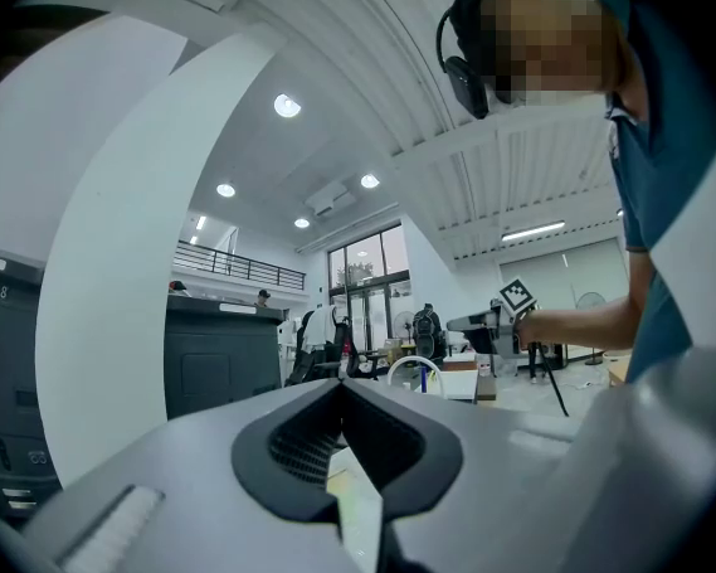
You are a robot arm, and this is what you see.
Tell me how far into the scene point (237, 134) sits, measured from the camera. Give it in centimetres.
Approx. 322.7 centimetres
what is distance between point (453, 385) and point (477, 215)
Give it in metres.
Approx. 2.770 metres
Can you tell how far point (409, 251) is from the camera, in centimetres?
Approx. 547.9 centimetres
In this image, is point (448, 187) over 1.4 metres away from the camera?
Yes
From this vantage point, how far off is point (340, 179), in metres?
Approx. 5.137 metres
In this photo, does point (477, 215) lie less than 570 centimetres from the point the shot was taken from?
Yes
